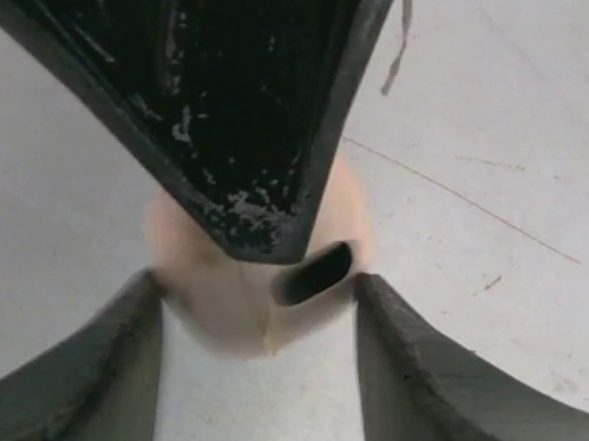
**Question:** Tell me the distance between the camera and the point at x=521, y=327. (Unit: inches) Round it.
**Answer:** That's 9 in.

**Question:** is the point at x=140, y=251 closer than 4.7 in to the camera
**Answer:** no

**Question:** distance between the point at x=129, y=192 and the point at x=521, y=327 in inches? Round it.
**Answer:** 6 in

**Question:** From this vantage point, how far off is the point at x=462, y=340 in inches? Round it.
**Answer:** Estimated at 9 in.

